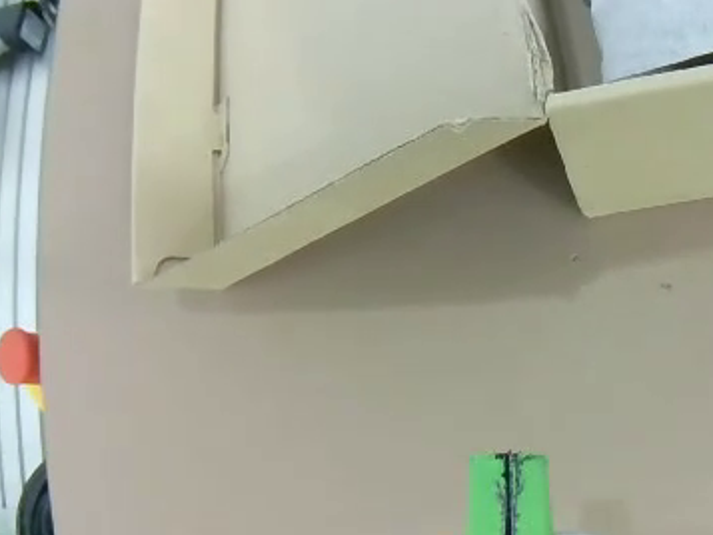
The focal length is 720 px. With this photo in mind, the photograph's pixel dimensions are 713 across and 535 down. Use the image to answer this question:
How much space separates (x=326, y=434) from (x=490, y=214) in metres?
0.122

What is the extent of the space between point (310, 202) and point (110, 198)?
214mm

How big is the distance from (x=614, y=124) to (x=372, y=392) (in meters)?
0.170

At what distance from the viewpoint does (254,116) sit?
34.9cm

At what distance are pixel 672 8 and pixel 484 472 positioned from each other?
0.459ft

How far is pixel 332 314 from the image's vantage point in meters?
0.332

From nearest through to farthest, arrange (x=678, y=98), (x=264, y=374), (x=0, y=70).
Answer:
(x=678, y=98) < (x=264, y=374) < (x=0, y=70)

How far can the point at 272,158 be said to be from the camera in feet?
1.078

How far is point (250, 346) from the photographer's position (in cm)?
34.6

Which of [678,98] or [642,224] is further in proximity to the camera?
[642,224]

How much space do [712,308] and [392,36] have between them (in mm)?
164

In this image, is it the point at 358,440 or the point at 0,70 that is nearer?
the point at 358,440

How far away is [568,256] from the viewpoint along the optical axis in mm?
294

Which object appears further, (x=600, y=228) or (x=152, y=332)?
(x=152, y=332)

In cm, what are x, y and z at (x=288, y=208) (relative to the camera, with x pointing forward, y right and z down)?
(23.6, -2.2, -1.9)

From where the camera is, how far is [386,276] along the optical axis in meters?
0.325

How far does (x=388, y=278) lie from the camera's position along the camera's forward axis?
32.4cm

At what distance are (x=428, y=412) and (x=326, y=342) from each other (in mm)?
58

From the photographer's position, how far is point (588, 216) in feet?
0.936

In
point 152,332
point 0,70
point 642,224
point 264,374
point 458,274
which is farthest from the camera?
point 0,70

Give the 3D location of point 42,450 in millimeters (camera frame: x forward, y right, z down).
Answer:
(547, -261, 147)

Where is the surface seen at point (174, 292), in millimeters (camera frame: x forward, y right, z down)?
(371, -95, 13)

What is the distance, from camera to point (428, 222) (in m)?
0.321
